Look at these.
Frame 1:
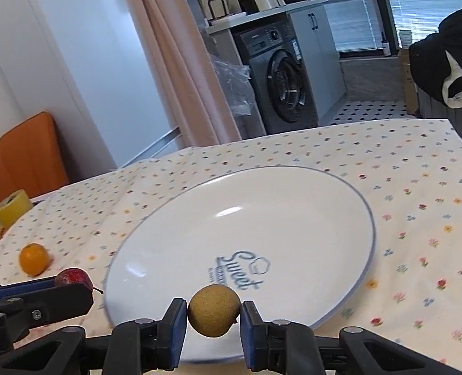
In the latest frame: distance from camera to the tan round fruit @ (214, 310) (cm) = 13
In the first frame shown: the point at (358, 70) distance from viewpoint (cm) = 244
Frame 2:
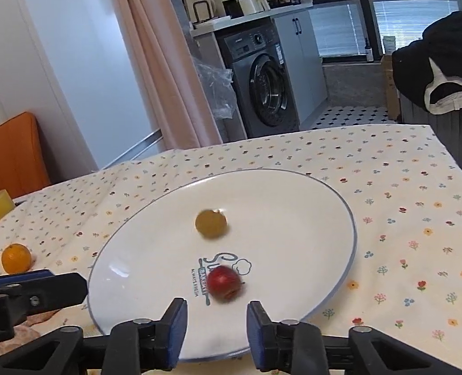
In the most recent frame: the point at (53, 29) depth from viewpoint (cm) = 87
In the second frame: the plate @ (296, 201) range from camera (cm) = 28
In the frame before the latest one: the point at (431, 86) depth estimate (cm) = 88
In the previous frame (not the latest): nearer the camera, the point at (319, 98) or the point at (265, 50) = point at (265, 50)
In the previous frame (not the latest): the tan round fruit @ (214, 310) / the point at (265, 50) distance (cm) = 175
